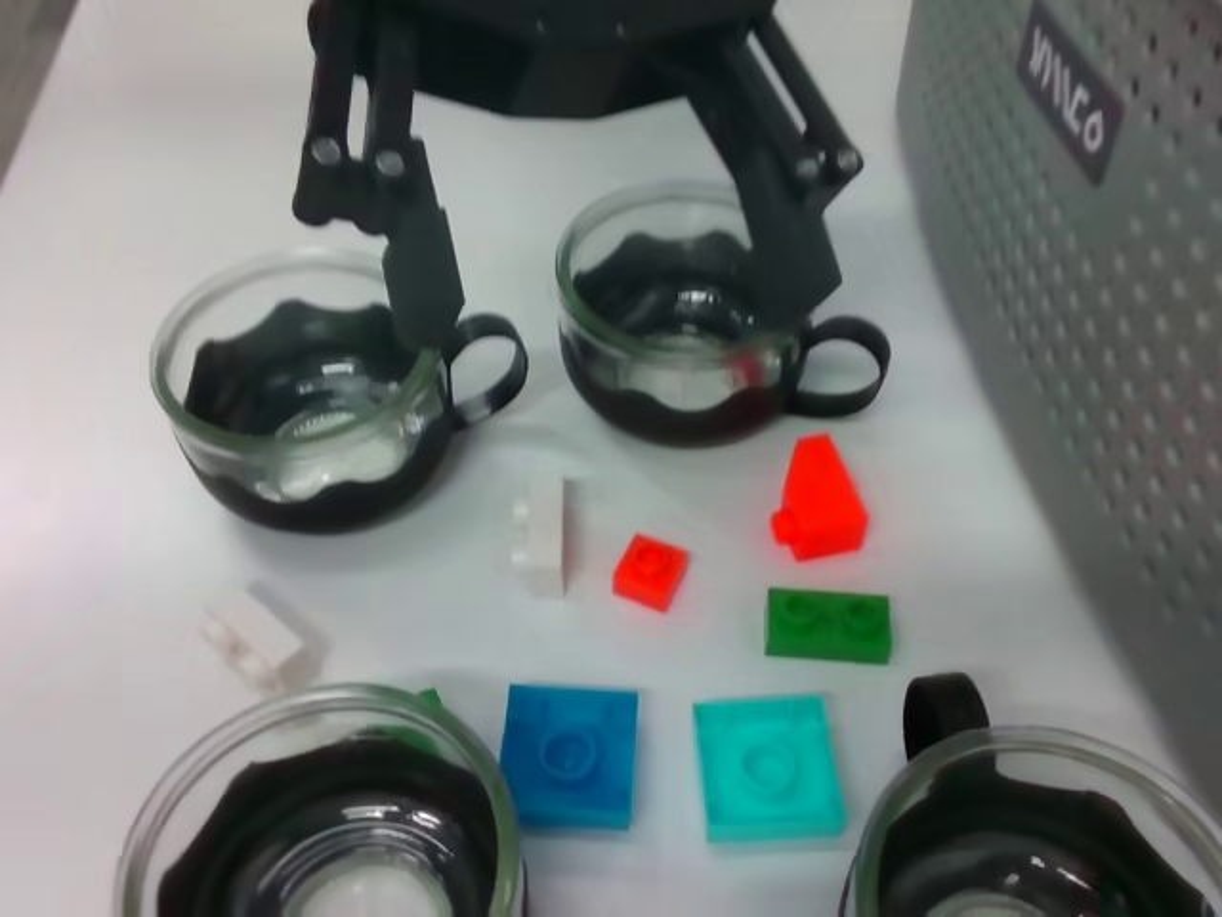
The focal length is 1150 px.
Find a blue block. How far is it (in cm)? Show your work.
Pixel: (569, 736)
Edge pixels: (564, 826), (572, 689)
Span in the image = √((572 - 564)² + (826 - 689)²) = 137 px
Physical span ≈ 3.2 cm
Depth = focal length × physical span / span in the image = 1150 × 3.2 / 137 = 26.9 cm
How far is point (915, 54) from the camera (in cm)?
38.1
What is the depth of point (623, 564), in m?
0.308
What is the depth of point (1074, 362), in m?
0.280
